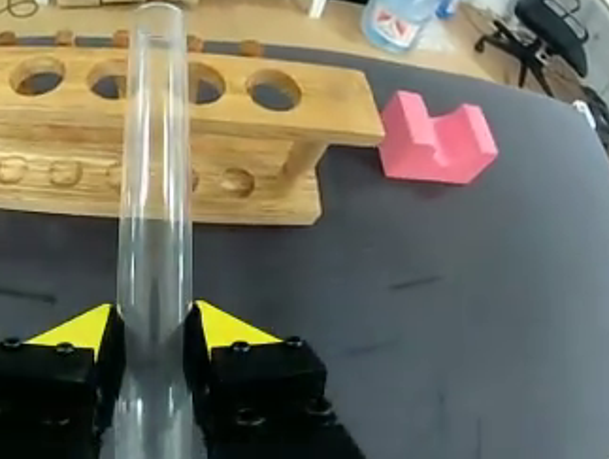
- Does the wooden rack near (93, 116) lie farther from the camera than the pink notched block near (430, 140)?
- No
